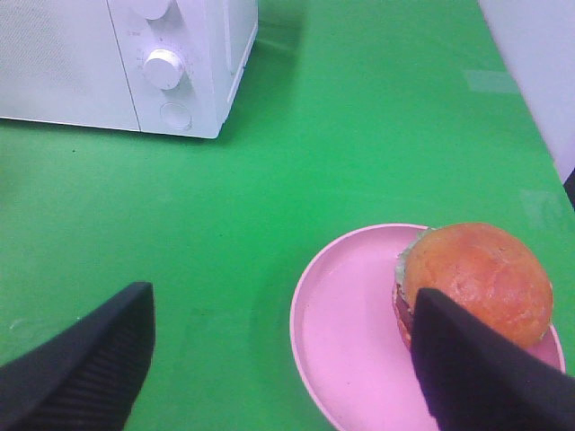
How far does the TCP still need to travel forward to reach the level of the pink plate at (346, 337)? 205 millimeters.
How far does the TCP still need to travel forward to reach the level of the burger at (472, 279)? 148 millimeters.
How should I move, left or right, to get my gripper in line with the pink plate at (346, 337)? Right.
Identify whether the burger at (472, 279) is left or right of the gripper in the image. Right.
